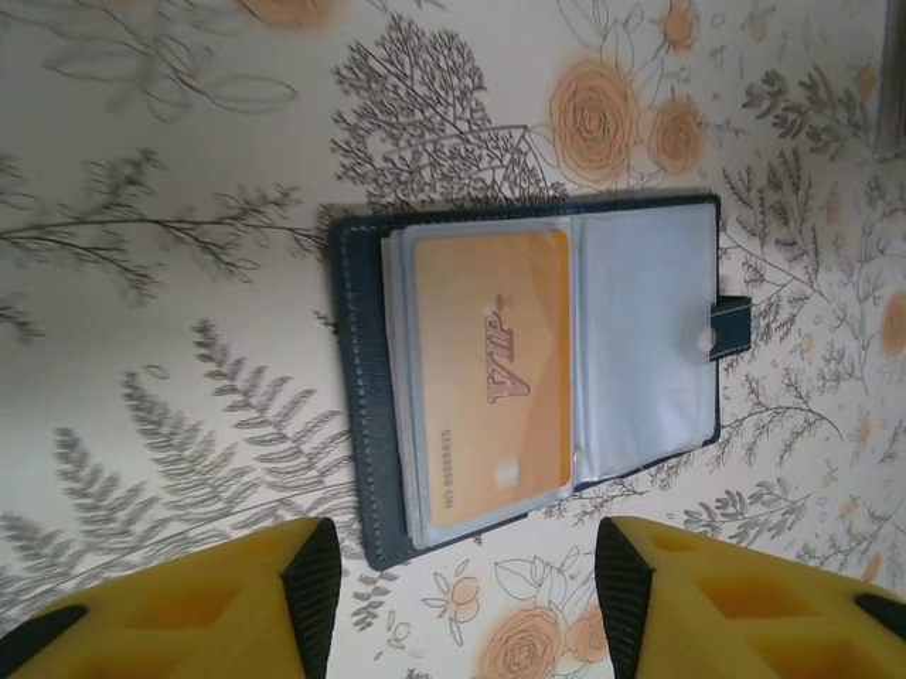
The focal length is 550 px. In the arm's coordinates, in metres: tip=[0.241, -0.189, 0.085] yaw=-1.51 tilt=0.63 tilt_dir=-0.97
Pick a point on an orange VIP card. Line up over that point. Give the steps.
Orange VIP card: pixel (491, 293)
Where the gripper would land: (330, 433)
Gap right in the image ≈ 0.047 m
Gap up in the image ≈ 0.037 m
Image right, in the arm's axes = (cos(yaw), sin(yaw)) = (cos(-1.51), sin(-1.51)) = (0.061, -0.998)
Image up, in the arm's axes = (-sin(yaw), cos(yaw)) = (0.998, 0.061)
Move = gap right * image right + gap up * image up = 0.047 * (0.061, -0.998) + 0.037 * (0.998, 0.061) = (0.040, -0.045) m
Target = tip + move = (0.241, -0.189) + (0.040, -0.045) = (0.281, -0.234) m
Length of the move = sqrt(0.040^2 + (-0.045)^2) = 0.060 m
Lined up to begin with (within 0.02 m)? 0.060 >= 0.02, so no
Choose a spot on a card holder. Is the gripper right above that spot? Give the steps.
Card holder: pixel (357, 236)
Where the gripper would land: (330, 433)
Gap right in the image ≈ 0.008 m
Gap up in the image ≈ 0.054 m
Image right, in the arm's axes = (cos(yaw), sin(yaw)) = (cos(-1.51), sin(-1.51)) = (0.061, -0.998)
Image up, in the arm's axes = (-sin(yaw), cos(yaw)) = (0.998, 0.061)
Move = gap right * image right + gap up * image up = 0.008 * (0.061, -0.998) + 0.054 * (0.998, 0.061) = (0.054, -0.005) m
Target = tip + move = (0.241, -0.189) + (0.054, -0.005) = (0.295, -0.194) m
Length of the move = sqrt(0.054^2 + (-0.005)^2) = 0.054 m
Lined up (within 0.02 m)? 0.054 >= 0.02, so no
